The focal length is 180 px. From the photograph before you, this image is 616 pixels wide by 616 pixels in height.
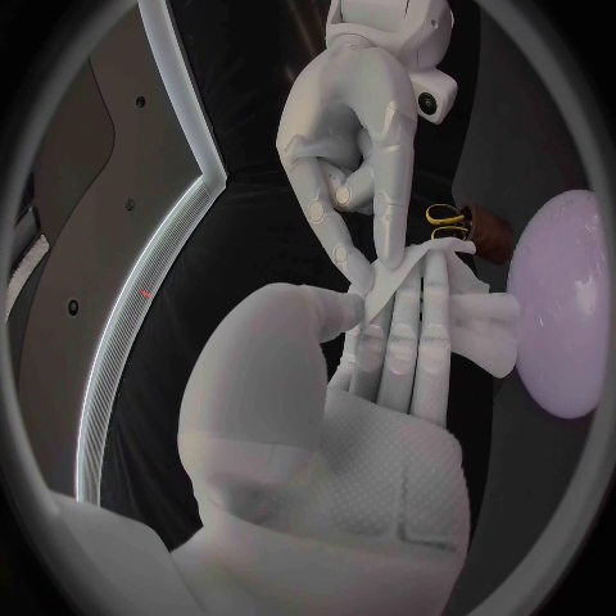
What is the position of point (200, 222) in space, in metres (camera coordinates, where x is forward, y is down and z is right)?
(1.093, -0.520, -0.815)

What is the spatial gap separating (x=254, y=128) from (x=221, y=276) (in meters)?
0.830

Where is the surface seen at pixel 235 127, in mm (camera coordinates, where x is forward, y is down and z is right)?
(898, -1014, -520)

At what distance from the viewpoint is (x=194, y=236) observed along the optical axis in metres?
1.044

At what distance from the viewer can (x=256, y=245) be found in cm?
82.6

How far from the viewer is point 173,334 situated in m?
0.755

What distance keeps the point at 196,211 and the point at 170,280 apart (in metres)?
0.464

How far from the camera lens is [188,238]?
1.056m

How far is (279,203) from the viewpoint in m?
0.920

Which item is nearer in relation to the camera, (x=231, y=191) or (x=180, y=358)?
(x=180, y=358)

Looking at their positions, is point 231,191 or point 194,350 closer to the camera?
point 194,350

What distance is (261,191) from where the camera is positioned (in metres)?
1.020

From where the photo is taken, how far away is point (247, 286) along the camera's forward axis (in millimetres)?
740

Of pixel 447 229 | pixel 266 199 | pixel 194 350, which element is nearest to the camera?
pixel 447 229

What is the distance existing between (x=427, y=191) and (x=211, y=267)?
3.868 feet

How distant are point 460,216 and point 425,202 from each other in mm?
576

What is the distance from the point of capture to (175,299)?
852 mm
